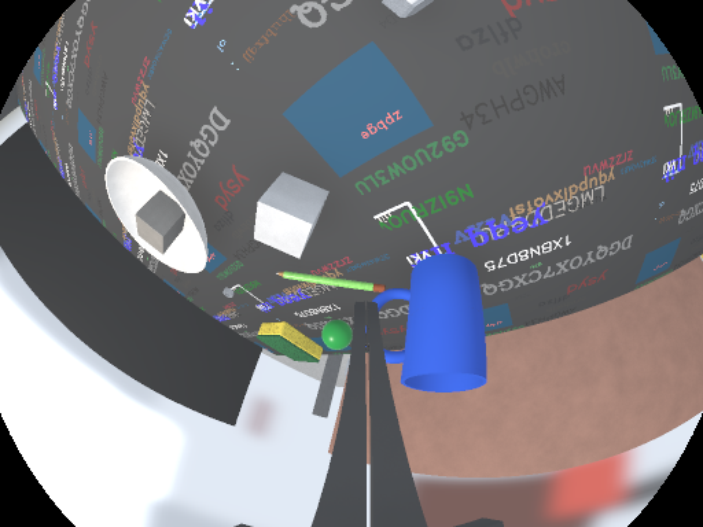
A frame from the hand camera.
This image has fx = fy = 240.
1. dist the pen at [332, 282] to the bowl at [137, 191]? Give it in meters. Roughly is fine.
about 0.27 metres
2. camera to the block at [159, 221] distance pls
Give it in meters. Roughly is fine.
about 0.19 metres
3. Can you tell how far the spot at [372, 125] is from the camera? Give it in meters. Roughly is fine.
about 0.13 metres
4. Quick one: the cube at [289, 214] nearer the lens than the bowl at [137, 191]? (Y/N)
Y
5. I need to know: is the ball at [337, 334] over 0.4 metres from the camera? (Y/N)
N
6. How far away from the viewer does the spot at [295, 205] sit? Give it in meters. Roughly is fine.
about 0.15 metres
